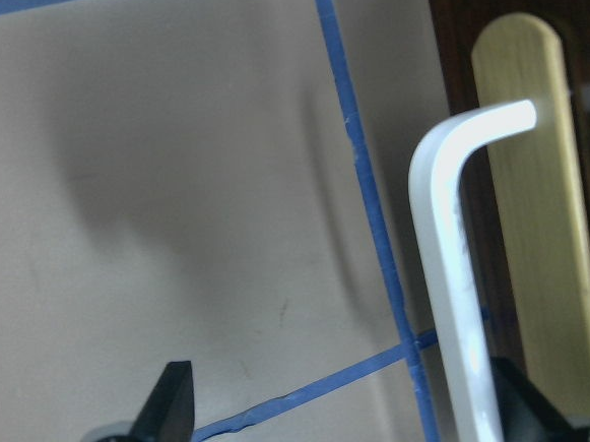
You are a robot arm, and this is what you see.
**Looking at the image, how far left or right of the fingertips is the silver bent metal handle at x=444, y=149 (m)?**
0.037 m right

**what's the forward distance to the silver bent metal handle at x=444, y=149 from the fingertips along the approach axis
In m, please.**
approximately 0.007 m

